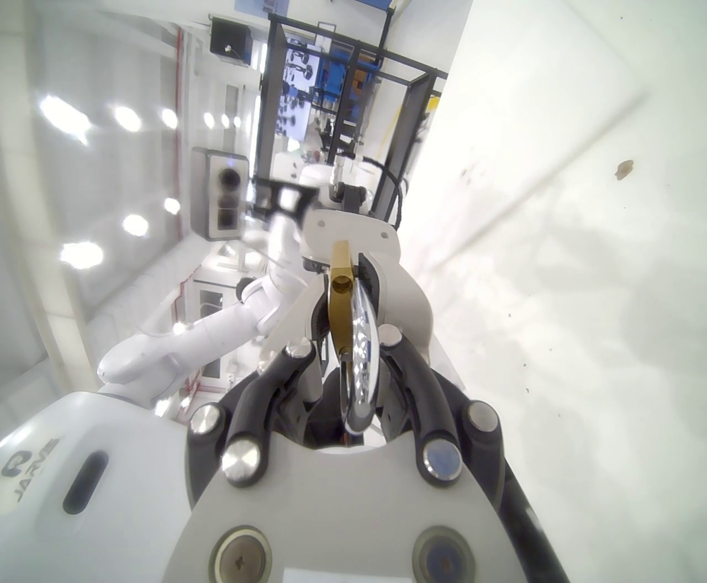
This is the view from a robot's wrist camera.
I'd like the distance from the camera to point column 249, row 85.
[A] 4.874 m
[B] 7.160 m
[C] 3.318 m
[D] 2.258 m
[A] 4.874 m
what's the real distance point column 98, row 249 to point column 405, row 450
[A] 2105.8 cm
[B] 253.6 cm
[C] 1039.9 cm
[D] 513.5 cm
[D] 513.5 cm
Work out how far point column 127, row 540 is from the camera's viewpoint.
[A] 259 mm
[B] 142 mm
[A] 259 mm
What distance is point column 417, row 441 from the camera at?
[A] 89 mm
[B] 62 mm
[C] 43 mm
[B] 62 mm
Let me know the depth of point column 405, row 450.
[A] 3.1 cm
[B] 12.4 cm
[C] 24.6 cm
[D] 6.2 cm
[D] 6.2 cm
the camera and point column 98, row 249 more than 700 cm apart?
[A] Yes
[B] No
[B] No
